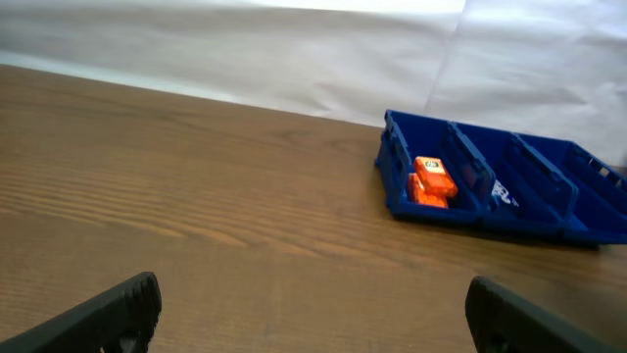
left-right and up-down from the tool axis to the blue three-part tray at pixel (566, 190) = 282 mm right / 101 mm down
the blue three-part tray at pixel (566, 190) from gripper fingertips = 399 mm
